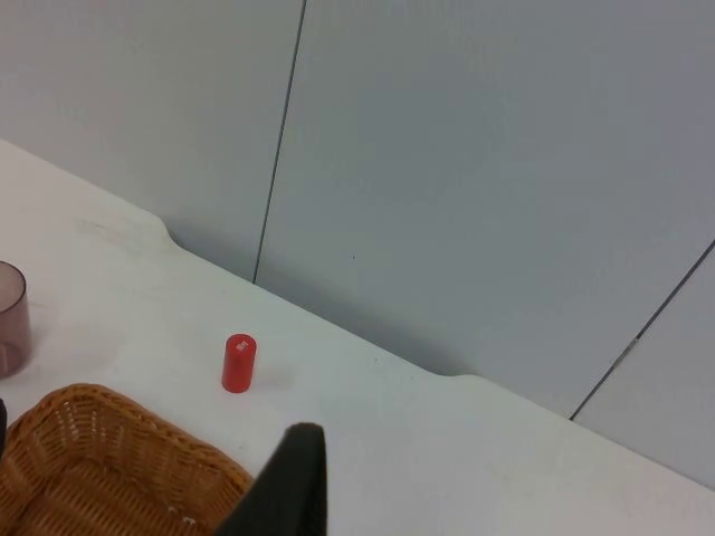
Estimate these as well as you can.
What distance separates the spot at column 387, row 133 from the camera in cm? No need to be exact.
60 centimeters
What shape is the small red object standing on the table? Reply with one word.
Cylinder
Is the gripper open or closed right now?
It looks open.
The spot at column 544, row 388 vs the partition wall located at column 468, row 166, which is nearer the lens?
The partition wall located at column 468, row 166
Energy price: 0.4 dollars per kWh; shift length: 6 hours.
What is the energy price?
The energy price is 0.4 dollars per kWh.
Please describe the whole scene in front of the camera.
A white table stands against plain grey panels with dark seams between them. A brown woven basket sits at the lower left, with a small red object and a translucent pinkish cup near it. Dark, blurry gripper parts show at the lower edge and the left edge of the view.
